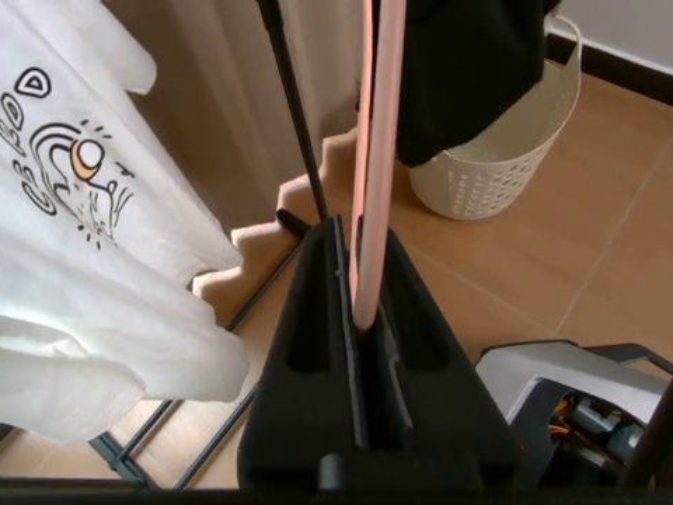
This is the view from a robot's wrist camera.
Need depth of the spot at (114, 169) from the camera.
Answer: The depth is 0.598 m.
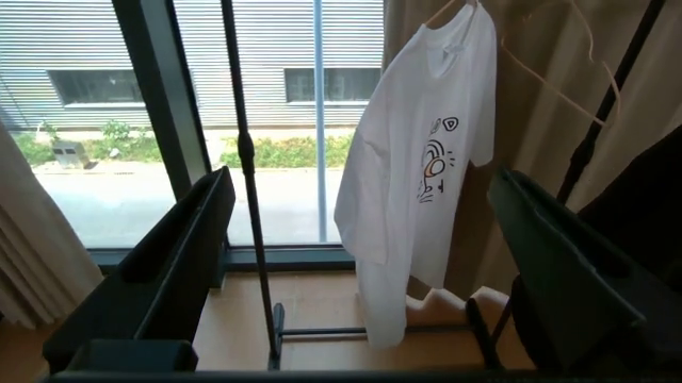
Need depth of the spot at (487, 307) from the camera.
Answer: The depth is 1.383 m.
